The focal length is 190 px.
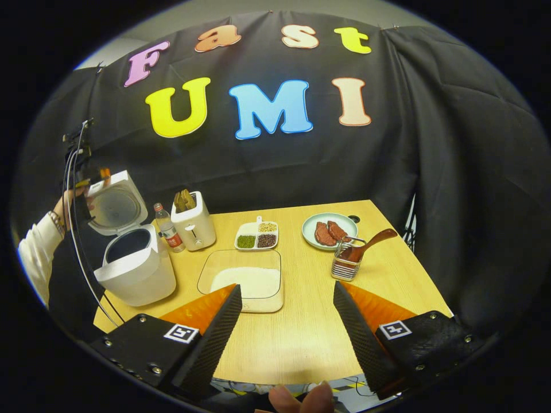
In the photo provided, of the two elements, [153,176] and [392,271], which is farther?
[153,176]

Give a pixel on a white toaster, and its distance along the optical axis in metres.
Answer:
[194,222], 0.561 metres

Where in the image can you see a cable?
(80, 258)

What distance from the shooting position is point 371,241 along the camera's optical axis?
1.254 ft

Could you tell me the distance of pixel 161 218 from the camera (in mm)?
546

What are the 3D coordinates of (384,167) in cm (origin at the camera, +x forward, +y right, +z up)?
(78.5, 53.9, 22.7)

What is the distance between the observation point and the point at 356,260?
0.406m

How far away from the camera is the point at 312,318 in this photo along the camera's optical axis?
0.357 meters

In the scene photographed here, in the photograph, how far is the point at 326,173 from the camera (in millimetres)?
829

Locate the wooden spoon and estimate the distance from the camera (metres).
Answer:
(371,242), 0.382 metres

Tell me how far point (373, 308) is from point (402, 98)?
1005mm

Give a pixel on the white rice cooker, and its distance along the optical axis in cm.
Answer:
(138,275), 33.7 cm

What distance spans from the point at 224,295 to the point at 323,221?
0.598 metres

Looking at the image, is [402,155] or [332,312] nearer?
[332,312]

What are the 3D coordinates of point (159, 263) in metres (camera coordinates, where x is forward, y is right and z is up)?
(0.405, -0.315, -0.170)

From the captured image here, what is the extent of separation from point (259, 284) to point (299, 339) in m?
0.201

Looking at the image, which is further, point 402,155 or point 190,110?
point 402,155

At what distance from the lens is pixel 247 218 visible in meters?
0.775

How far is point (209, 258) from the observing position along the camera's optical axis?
572mm

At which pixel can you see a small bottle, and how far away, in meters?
(167, 220), 0.557 meters

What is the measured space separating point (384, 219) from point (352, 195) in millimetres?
273

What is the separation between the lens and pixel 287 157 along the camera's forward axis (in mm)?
787

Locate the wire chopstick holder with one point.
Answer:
(346, 266)
